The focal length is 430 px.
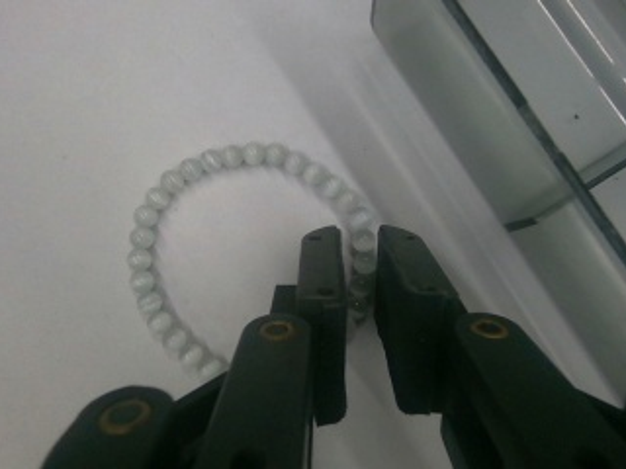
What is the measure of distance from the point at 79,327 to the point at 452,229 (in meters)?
0.10

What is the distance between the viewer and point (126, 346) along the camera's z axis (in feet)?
0.36

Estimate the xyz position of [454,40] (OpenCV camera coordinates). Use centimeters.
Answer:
(2.5, -3.5, 7.5)

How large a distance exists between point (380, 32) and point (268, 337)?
0.09 meters

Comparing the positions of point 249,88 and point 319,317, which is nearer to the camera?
point 319,317

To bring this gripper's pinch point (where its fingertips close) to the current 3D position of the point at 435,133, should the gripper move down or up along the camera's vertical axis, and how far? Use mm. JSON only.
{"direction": "up", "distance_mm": 34}

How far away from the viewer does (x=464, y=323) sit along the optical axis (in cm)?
6.6

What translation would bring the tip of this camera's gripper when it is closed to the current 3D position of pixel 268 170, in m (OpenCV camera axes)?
(-0.020, -0.023, 0.001)

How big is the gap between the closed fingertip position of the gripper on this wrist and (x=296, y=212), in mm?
18

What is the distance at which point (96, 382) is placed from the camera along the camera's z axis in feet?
0.35

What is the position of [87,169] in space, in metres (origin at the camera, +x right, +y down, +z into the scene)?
(-0.061, -0.018, 0.114)

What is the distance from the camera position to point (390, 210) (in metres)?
0.11

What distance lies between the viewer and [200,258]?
111mm

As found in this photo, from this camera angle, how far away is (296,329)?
6.6 centimetres

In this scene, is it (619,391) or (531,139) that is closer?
(531,139)

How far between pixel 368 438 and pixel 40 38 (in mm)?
141

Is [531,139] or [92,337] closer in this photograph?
[531,139]

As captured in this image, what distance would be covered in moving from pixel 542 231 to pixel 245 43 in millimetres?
90

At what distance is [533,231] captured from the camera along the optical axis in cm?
9.5

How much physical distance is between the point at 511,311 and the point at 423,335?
4.9 centimetres

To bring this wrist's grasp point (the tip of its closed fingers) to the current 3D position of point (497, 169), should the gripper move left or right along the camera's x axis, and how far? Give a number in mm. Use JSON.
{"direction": "right", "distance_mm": 32}

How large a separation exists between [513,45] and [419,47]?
0.126ft

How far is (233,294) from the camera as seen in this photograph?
11.0cm

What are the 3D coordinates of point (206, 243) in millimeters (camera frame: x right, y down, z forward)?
(-28, 2, 112)

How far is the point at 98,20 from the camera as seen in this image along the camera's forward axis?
119mm
